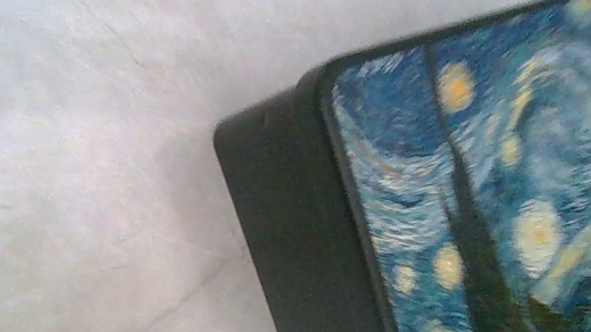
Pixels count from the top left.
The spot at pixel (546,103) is 0.09 meters above the tabletop.
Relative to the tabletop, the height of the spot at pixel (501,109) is 0.09 meters.
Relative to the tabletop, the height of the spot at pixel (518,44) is 0.09 meters.
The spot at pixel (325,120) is 0.08 meters above the tabletop.
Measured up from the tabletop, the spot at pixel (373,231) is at 0.09 meters.
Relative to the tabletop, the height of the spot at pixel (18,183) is 0.00 meters.
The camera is 0.19 meters above the tabletop.
